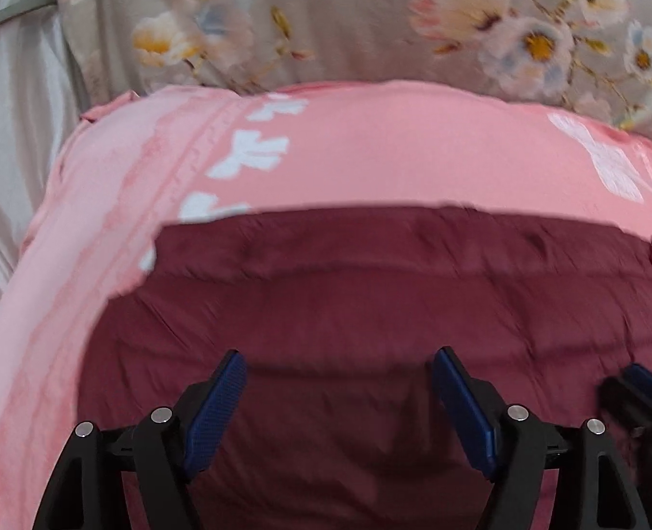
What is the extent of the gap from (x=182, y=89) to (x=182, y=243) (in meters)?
0.485

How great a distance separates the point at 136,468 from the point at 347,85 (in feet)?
1.944

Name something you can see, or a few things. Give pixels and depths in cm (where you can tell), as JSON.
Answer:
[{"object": "pink blanket", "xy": [387, 146], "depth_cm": 35.8}, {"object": "dark maroon puffer jacket", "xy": [387, 299]}, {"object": "grey floral quilt", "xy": [387, 16]}]

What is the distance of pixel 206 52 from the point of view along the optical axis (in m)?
0.437

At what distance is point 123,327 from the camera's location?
0.159m

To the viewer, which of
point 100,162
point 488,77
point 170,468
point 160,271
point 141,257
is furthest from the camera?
point 488,77

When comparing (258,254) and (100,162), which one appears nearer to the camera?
(258,254)

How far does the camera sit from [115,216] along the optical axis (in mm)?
309

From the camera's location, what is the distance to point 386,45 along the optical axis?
407 millimetres

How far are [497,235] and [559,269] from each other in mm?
55

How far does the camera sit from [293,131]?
1.316ft

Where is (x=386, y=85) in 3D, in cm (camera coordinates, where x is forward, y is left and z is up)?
(46.9, -10.6, 33.3)

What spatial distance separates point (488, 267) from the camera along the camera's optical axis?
157mm

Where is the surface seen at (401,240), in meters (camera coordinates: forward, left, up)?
(0.166, -0.043, 0.014)

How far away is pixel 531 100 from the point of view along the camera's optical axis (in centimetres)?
44.2

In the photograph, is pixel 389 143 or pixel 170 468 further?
pixel 389 143

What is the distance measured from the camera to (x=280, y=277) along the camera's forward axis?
173 millimetres

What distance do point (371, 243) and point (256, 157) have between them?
0.868 feet
